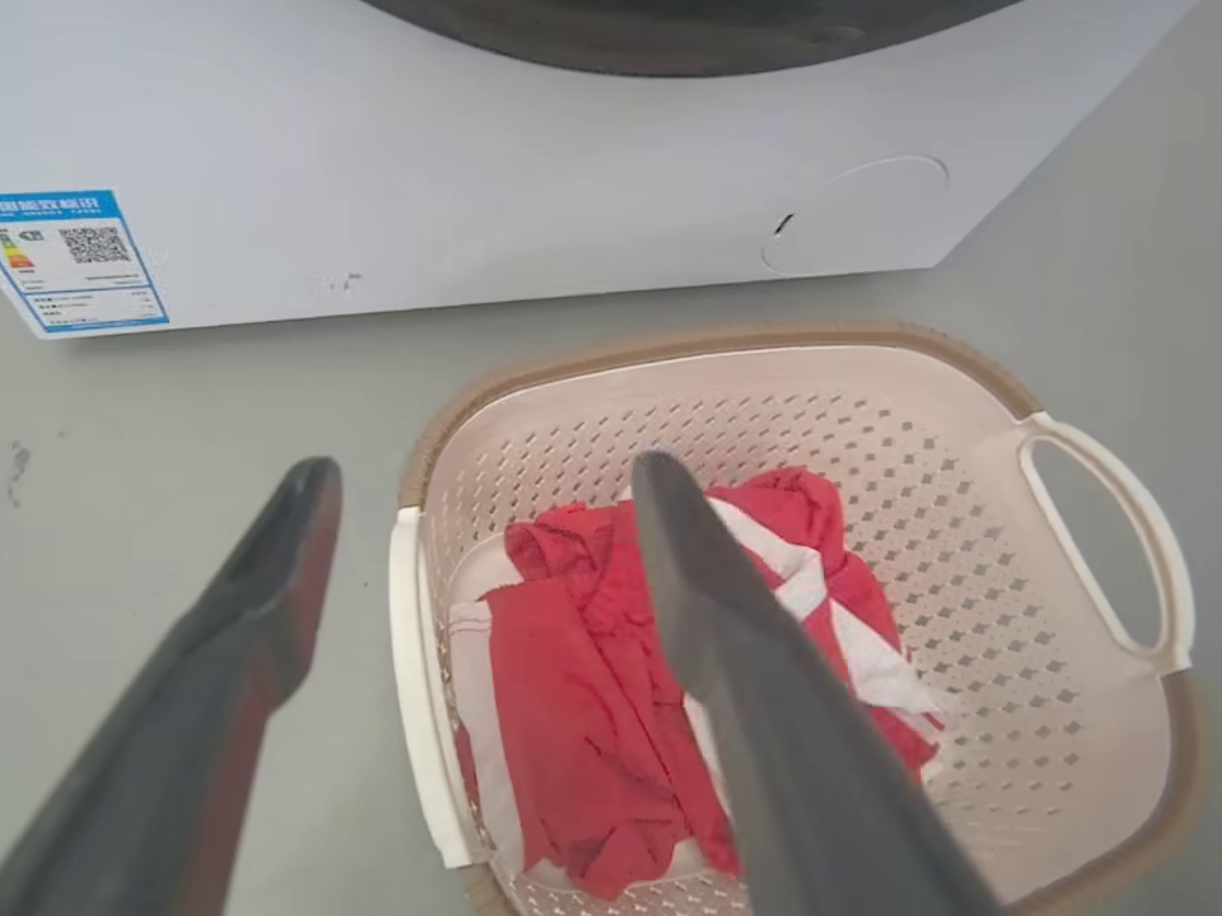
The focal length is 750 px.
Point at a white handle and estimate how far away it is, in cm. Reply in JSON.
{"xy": [1171, 647], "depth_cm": 28.6}
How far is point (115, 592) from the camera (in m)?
0.409
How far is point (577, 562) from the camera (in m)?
0.400
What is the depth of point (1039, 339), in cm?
56.1
